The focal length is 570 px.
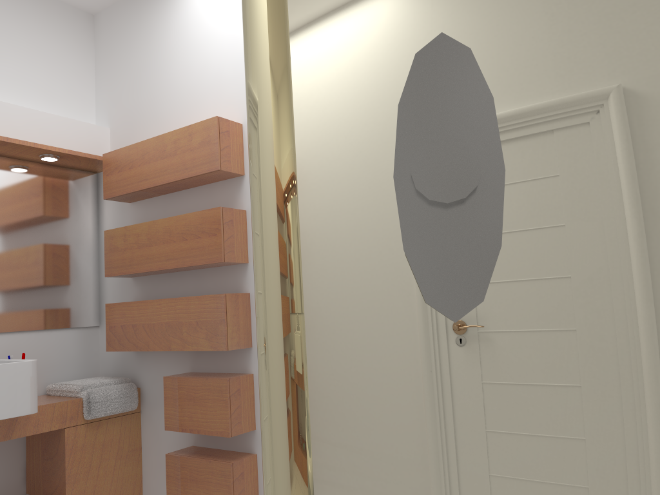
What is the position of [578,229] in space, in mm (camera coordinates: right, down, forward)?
(91, -7, 209)

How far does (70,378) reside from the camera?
308 centimetres

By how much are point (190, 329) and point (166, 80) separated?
1.35m

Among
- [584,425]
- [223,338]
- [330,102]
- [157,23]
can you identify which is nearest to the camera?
[584,425]

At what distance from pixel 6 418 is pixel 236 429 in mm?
909

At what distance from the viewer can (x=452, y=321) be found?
213mm

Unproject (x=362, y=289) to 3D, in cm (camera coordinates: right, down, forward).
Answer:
(1, 2, 22)

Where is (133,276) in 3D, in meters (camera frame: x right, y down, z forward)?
(-1.03, 0.15, 3.00)

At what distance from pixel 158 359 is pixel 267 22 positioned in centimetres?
293

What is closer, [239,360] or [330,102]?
[330,102]

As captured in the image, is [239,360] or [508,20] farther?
[239,360]

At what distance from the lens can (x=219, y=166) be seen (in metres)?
2.53

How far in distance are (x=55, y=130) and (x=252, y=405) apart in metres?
1.78

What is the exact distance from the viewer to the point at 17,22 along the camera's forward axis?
9.99 ft

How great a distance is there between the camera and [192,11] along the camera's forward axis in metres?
2.93

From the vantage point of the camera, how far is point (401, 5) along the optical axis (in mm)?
228

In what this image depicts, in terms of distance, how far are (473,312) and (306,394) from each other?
0.07 meters

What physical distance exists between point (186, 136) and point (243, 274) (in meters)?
0.70

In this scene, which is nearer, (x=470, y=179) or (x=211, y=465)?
(x=470, y=179)

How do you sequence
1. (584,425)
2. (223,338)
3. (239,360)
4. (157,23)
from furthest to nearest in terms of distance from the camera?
(157,23) → (239,360) → (223,338) → (584,425)

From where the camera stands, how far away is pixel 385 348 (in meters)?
0.22

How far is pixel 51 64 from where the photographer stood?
3184 millimetres

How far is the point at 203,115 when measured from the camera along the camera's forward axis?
9.31 feet
